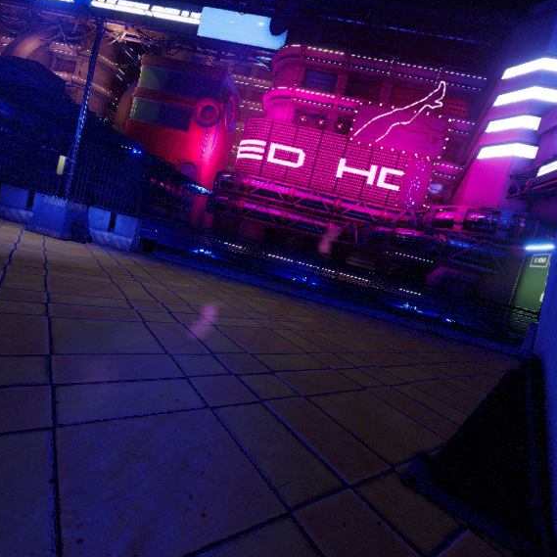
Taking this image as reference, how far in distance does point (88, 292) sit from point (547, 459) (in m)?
4.62

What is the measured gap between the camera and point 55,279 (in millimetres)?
4262

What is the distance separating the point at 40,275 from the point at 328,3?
51.6 m

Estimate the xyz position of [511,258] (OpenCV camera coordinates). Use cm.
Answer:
(1723, -147, 2337)

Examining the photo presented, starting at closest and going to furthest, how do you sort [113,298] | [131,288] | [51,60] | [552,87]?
[113,298] < [131,288] < [552,87] < [51,60]

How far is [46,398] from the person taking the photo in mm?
1794

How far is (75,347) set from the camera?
8.21 ft

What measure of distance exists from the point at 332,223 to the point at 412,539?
108 feet

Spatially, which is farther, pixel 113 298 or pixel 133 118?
pixel 133 118

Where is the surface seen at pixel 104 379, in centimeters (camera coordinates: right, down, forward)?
(-120, 69, 215)

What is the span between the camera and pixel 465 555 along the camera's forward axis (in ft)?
4.89

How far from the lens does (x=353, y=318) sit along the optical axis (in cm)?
766

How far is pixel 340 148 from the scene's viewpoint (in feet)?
112

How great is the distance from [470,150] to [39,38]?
63.6 metres

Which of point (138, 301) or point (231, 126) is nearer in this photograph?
point (138, 301)

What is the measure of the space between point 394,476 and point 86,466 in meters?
1.70

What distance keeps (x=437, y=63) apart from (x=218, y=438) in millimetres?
51097

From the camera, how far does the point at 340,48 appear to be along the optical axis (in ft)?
134

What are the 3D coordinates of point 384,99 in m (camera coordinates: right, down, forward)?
(11.75, -19.97, 34.78)

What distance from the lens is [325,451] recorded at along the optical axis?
200cm

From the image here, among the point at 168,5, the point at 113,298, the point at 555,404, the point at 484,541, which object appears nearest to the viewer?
the point at 555,404

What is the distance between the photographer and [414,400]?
129 inches
